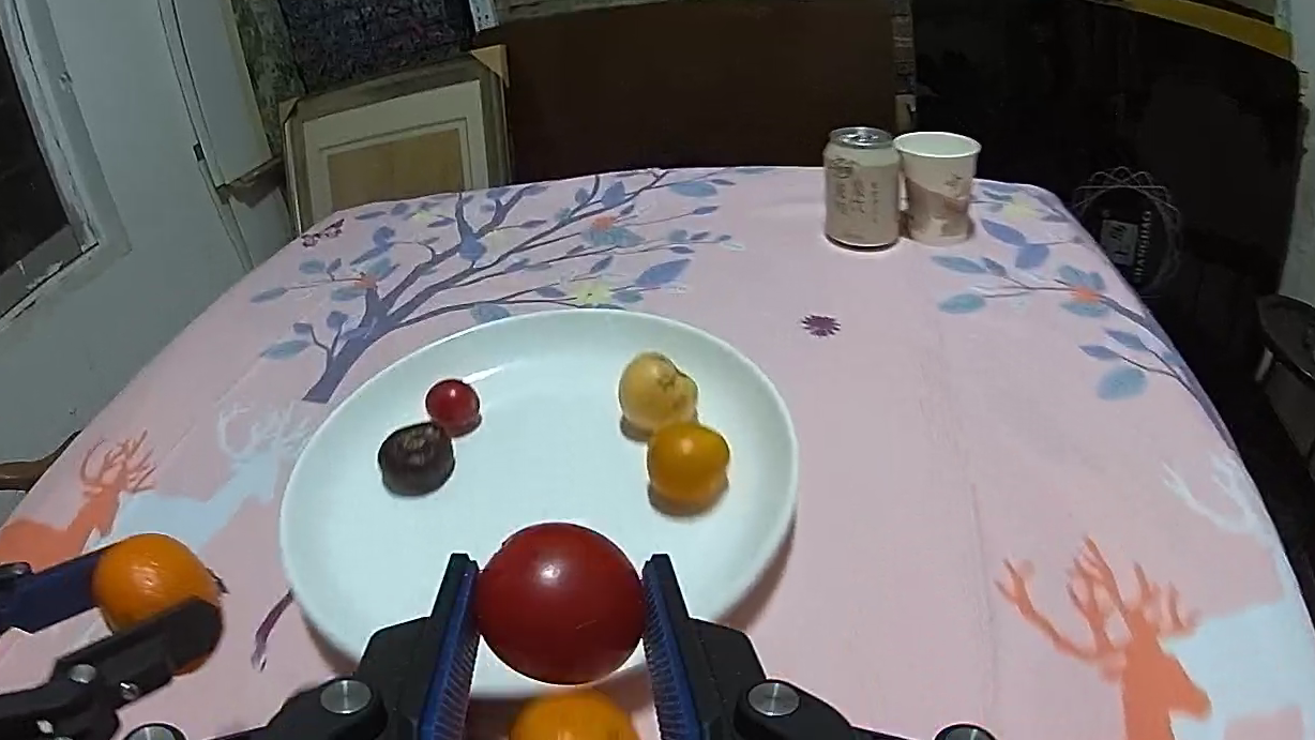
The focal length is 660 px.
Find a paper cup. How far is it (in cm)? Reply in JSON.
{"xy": [935, 159], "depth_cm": 42.9}
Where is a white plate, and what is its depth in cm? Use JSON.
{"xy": [548, 448], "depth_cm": 36.3}
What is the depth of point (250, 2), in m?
1.378
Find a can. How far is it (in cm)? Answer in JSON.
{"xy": [864, 216], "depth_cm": 47.5}
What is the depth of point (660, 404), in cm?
33.3
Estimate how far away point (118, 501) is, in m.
0.393
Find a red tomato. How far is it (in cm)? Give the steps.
Pixel: (560, 593)
Opposite edges: (497, 551), (625, 658)
Span in the image = √((625 − 497)² + (658 − 551)²) = 167 px
True span ≈ 3.1 cm
Depth = focal length × true span / span in the image = 660 × 3.1 / 167 = 12.3 cm
